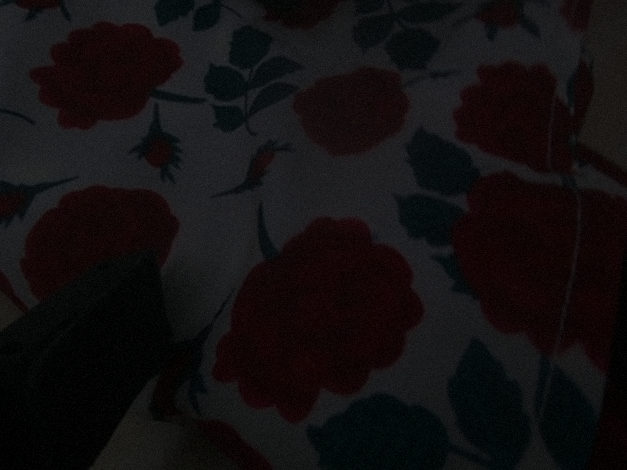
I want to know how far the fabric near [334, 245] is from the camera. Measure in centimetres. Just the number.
8.6
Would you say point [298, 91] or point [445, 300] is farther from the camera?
point [298, 91]
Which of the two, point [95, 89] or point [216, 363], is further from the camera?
point [95, 89]
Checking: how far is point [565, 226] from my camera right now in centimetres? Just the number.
8.3
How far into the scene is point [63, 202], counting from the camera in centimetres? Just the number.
10.5
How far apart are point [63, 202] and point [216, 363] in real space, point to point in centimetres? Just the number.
5.9
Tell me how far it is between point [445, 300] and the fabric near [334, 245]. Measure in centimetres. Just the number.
2.4
